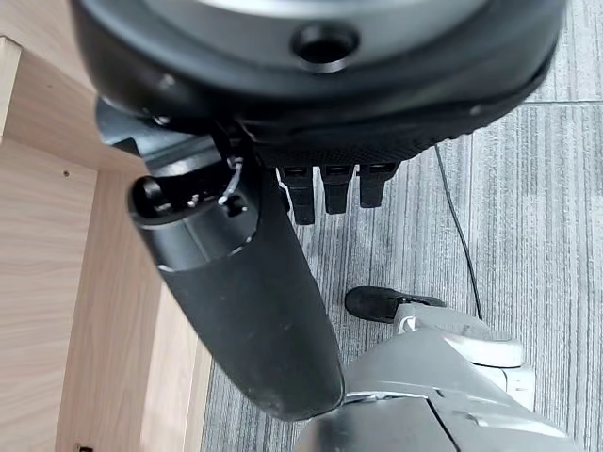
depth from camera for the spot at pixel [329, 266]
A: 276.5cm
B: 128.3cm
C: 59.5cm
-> C: 59.5cm
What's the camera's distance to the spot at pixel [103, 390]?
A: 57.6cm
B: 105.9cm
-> A: 57.6cm
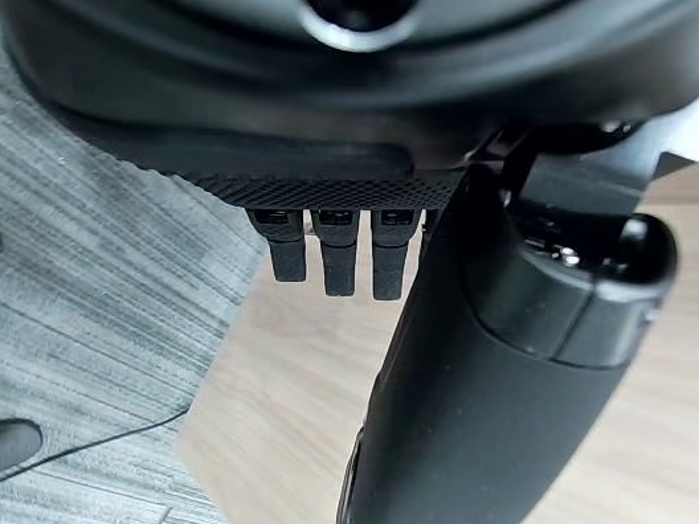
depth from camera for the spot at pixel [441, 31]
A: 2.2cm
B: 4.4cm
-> B: 4.4cm
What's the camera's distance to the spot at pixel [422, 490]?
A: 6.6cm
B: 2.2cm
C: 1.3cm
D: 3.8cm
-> A: 6.6cm
